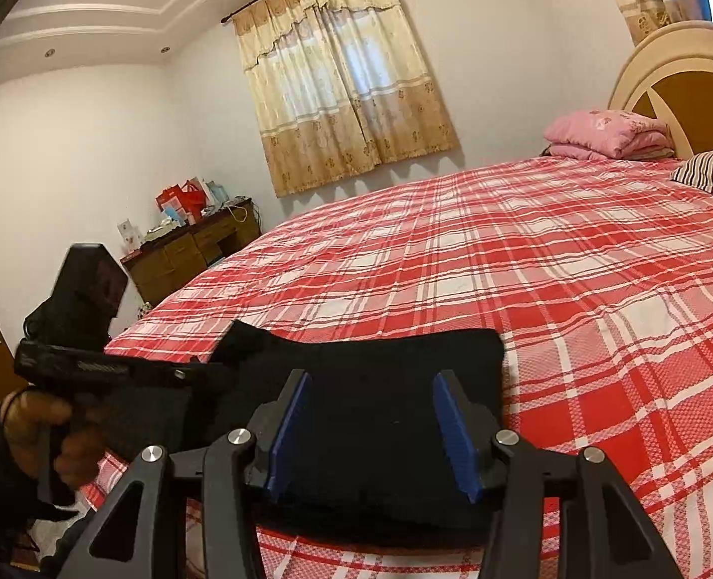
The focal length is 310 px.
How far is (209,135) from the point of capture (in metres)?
2.53

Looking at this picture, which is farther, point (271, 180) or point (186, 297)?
point (271, 180)

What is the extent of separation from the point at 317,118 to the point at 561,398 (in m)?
2.53

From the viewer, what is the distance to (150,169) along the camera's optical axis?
220.1cm

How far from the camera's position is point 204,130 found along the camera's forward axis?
2.52m

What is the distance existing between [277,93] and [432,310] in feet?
8.53

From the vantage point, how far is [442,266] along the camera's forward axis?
0.42 meters

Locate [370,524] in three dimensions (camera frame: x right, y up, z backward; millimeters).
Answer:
(5, -109, -114)

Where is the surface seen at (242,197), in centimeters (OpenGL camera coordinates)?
(-105.2, 84.4, -261.6)

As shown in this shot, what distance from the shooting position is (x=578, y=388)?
5.93 inches

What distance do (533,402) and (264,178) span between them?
2835 millimetres

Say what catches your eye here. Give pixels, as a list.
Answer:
- folded pink blanket (613, 135)

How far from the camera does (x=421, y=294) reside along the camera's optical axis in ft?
1.21

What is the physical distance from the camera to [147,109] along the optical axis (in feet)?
6.97

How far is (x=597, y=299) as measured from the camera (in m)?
0.22

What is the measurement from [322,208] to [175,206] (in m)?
1.58

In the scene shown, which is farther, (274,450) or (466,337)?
(466,337)

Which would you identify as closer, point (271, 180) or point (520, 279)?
point (520, 279)
